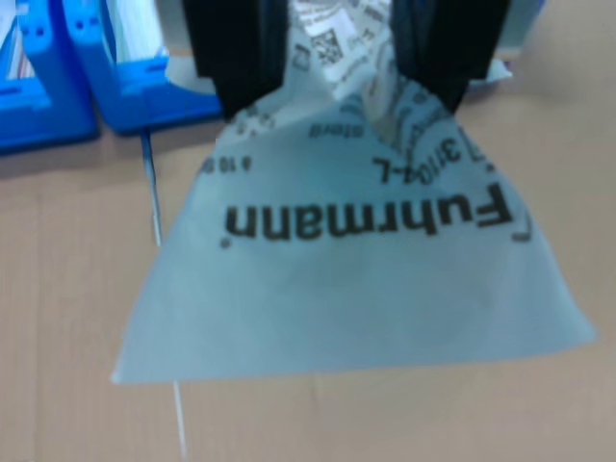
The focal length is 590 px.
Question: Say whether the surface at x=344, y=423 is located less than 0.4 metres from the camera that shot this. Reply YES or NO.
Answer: YES

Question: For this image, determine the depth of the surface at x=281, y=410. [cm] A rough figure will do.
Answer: Around 33 centimetres

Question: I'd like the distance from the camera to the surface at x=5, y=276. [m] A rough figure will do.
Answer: Around 0.38 metres

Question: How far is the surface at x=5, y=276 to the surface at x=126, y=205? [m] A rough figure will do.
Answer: Around 0.09 metres

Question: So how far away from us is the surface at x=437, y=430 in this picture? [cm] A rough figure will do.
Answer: Around 33 centimetres

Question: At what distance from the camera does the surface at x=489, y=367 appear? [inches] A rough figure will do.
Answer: Around 14 inches

